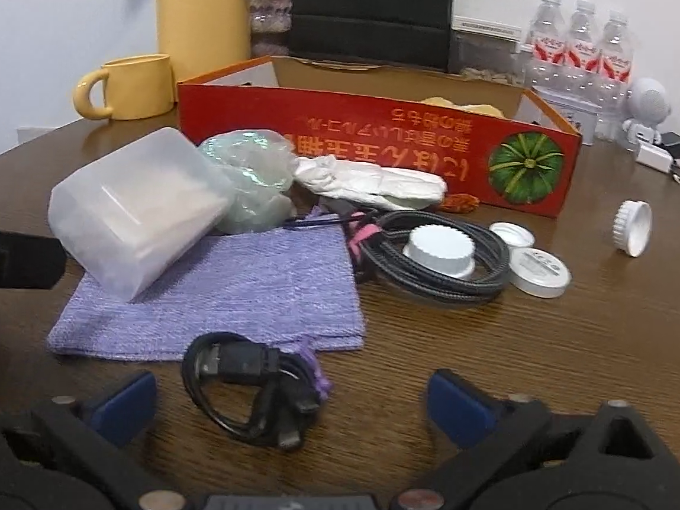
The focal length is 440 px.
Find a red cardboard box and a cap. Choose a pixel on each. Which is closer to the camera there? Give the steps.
Red cardboard box: at (348, 111), depth ≈ 31.4 cm
Cap: at (444, 250), depth ≈ 23.0 cm
Compare the depths: 23.0 < 31.4
Closer: cap
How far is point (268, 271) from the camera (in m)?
0.218
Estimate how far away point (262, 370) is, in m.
0.155
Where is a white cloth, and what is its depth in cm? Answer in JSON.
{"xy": [388, 189], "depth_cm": 27.3}
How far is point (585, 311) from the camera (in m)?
0.209
